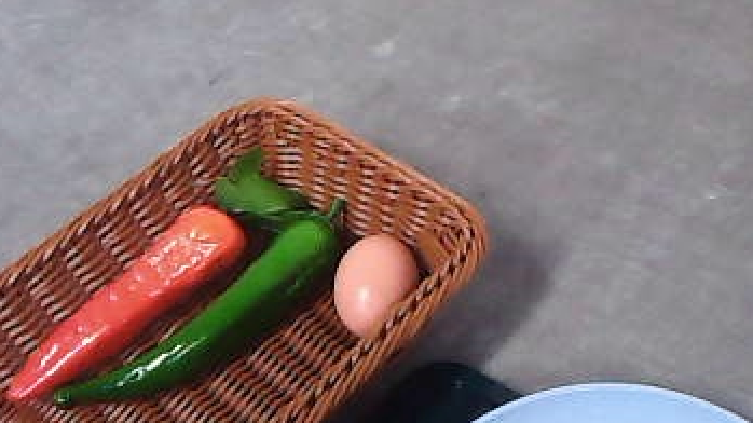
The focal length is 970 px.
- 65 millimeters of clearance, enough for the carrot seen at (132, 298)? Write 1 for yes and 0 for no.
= 1
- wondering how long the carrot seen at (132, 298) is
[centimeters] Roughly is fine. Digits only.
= 14
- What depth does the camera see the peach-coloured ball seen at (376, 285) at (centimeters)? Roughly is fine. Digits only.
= 47
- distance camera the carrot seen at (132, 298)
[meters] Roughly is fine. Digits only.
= 0.49
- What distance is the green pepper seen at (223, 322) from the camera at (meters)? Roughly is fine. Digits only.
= 0.48
